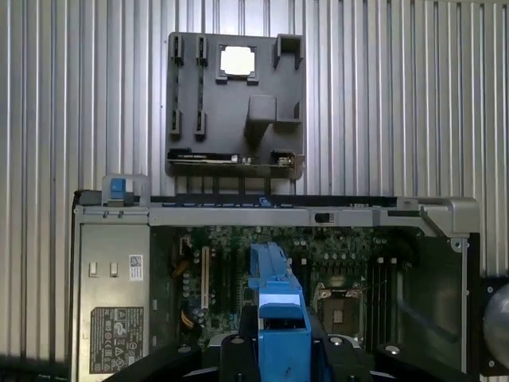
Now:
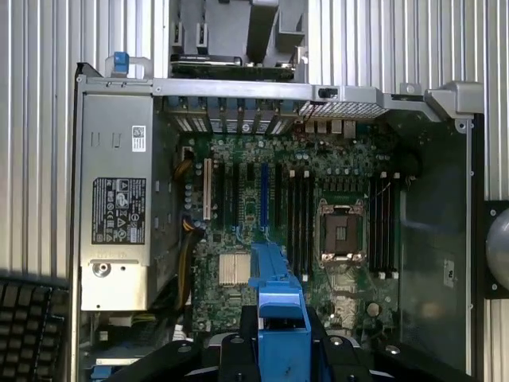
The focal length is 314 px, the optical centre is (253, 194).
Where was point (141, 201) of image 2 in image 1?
[139, 330]
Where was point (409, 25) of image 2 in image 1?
[407, 102]
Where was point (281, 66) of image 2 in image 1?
[278, 163]
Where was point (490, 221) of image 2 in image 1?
[487, 298]
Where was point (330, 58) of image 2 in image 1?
[328, 138]
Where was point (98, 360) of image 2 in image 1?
out of view
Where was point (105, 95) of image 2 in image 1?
[102, 225]
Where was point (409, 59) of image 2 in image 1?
[406, 137]
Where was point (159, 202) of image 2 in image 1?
[157, 318]
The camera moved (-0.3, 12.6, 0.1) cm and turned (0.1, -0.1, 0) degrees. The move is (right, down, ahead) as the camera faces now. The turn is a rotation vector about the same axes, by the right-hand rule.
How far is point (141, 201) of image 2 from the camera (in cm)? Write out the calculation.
Same point in image 1: (139, 330)
Lens distortion: small
Without the rotation = (139, 330) rotated by (-0.1, 0.1, 0) degrees = (140, 331)
Shift in y = 331 − 201 = 130 px
Pixels from centre = 331 − 194 = 137 px
Depth = (focal length × move down − pixels from centre × move ahead) / shift = (314 × 12.6 − 137 × 0.1) / 130 = (3956.4 − 13.7) / 130 = 3942.7 / 130 = 30.3 cm
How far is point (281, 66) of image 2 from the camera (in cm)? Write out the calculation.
Same point in image 1: (278, 163)
Lens distortion: small
Without the rotation = (278, 163) rotated by (-0.1, 0.1, 0) degrees = (279, 164)
Shift in y = 164 − 66 = 98 px
Pixels from centre = 164 − 194 = -30 px
Depth = (focal length × move down − pixels from centre × move ahead) / shift = (314 × 12.6 − (-30) × 0.1) / 98 = (3956.4 − (-3)) / 98 = 3959.4 / 98 = 40.4 cm
